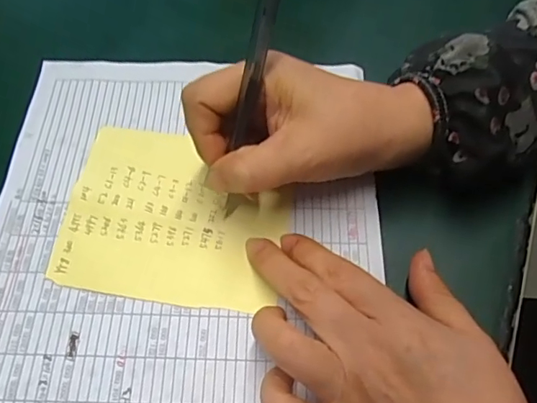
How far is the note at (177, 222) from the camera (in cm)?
27.3
